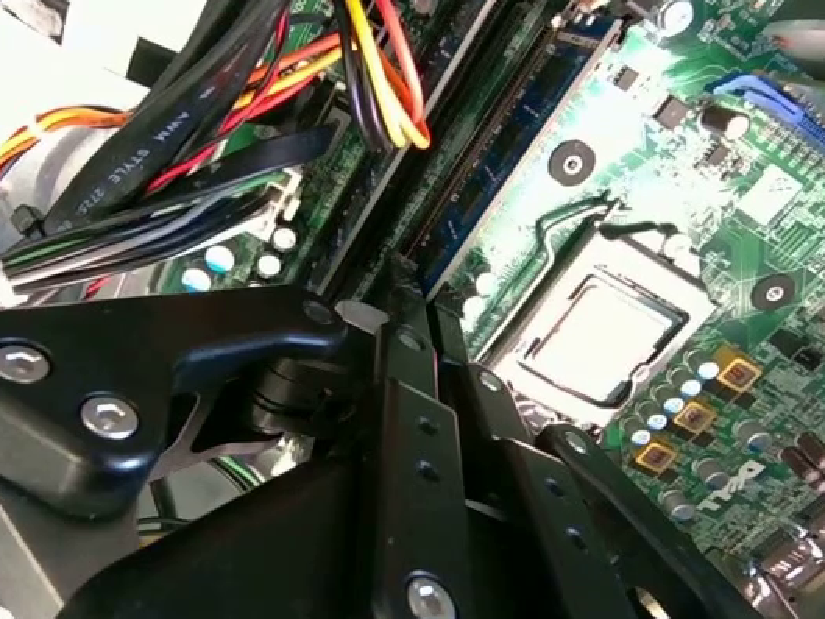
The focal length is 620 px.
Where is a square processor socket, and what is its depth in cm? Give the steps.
Pixel: (615, 311)
Edge pixels: (531, 399), (661, 256)
Size in the image = sqrt((661 - 531)^2 + (399 - 256)^2) = 193 px
Real size ≈ 5.5 cm
Distance = focal length * real size / size in the image = 620 * 5.5 / 193 = 17.7 cm
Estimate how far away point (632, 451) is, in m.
0.203
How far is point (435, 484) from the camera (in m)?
0.082
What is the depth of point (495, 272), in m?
0.173
